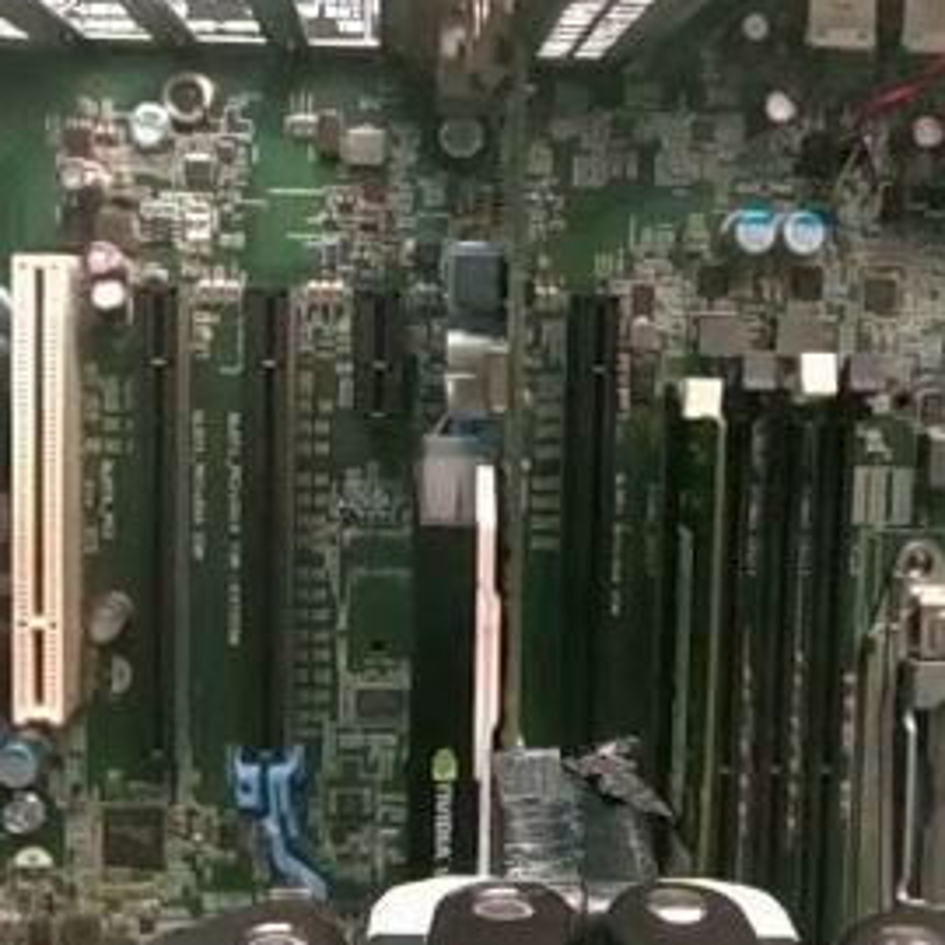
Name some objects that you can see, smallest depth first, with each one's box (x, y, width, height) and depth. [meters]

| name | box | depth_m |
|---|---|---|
| white PCI slot | [10, 256, 74, 468] | 0.251 |
| black memory slot | [238, 290, 56, 462] | 0.256 |
| black memory slot | [130, 284, 56, 479] | 0.260 |
| black memory slot | [560, 294, 60, 455] | 0.262 |

